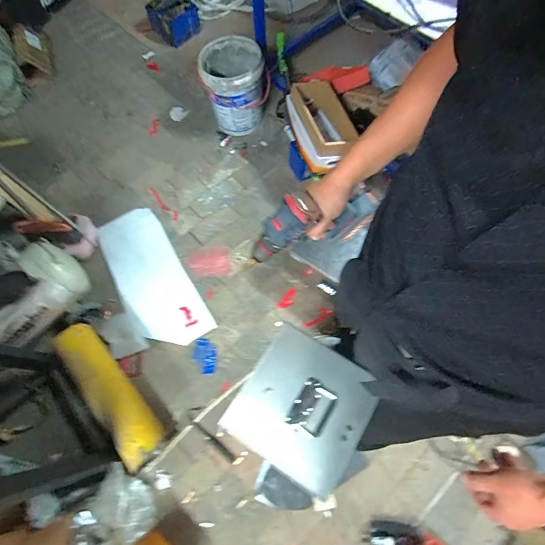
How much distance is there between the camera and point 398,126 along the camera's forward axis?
484 mm

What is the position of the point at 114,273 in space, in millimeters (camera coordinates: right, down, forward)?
(-719, 5, 1494)

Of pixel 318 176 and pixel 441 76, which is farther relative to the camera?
pixel 318 176

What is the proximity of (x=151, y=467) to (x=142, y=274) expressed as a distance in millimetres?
782

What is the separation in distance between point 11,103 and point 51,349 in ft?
5.738

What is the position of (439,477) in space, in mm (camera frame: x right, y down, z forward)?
(603, 741, 1230)

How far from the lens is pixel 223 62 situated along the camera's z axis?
1596 millimetres

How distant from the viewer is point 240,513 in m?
1.174

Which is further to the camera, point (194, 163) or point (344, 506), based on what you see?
point (194, 163)

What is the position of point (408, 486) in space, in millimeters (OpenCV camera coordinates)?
(487, 765, 1214)

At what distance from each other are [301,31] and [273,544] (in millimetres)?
2326

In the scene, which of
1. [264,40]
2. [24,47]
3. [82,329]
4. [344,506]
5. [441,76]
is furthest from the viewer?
[24,47]

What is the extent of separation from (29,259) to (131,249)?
418 mm

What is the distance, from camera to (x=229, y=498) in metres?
1.194

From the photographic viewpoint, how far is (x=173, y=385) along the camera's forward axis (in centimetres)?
134.2

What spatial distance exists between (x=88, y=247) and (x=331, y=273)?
3.669 ft

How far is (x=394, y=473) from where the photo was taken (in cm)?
123.2

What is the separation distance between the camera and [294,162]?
62.90 inches

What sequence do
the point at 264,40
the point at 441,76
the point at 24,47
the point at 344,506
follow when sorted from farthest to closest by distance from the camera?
the point at 24,47
the point at 264,40
the point at 344,506
the point at 441,76

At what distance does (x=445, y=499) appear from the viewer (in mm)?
1197

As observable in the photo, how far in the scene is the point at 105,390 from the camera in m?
1.253

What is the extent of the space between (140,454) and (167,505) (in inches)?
8.28

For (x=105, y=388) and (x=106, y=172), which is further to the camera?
(x=106, y=172)
